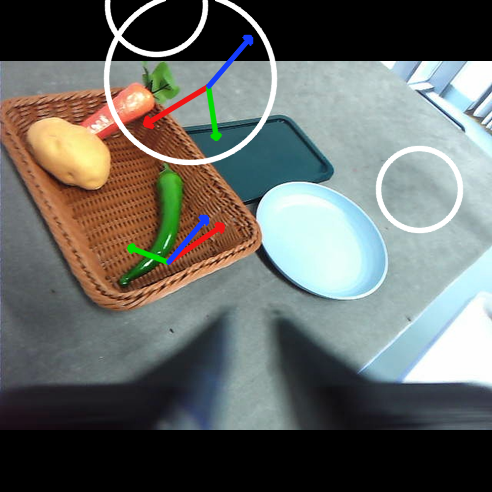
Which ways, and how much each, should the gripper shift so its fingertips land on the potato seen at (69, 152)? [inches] left 7.6 in, up 1.4 in, forward 10.8 in
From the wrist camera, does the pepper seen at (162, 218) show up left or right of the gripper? left
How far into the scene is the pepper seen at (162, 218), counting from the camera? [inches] 15.8 in
